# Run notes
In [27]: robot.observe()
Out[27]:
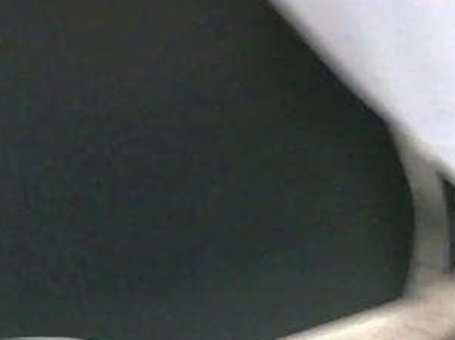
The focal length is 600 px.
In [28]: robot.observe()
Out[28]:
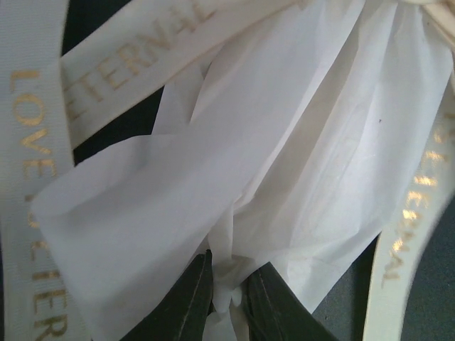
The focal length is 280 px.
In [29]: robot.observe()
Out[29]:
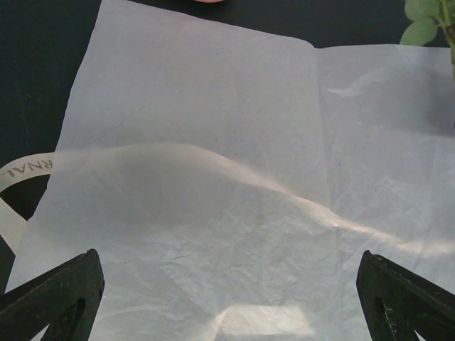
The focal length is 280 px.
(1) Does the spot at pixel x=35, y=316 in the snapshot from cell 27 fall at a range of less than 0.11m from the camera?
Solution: Nope
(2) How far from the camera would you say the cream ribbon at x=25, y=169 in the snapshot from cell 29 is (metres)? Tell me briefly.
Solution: Looks like 0.220m.
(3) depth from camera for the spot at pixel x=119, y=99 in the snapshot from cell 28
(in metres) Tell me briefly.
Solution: Roughly 0.100m.
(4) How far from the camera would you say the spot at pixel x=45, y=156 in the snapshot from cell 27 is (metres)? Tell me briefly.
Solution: Roughly 0.306m from the viewpoint.
